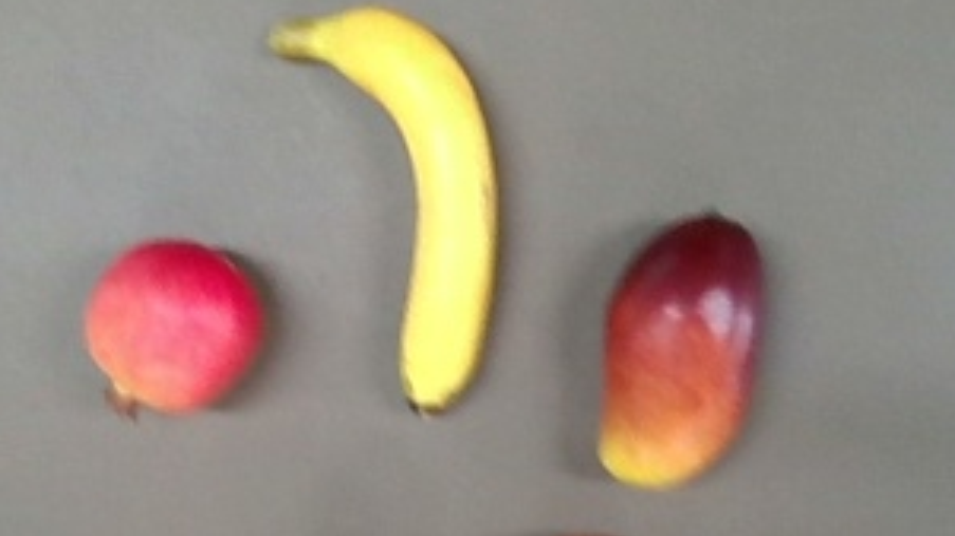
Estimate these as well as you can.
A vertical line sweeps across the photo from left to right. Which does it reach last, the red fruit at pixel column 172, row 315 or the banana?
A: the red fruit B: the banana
B
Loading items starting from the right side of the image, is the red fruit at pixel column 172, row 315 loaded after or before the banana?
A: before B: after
B
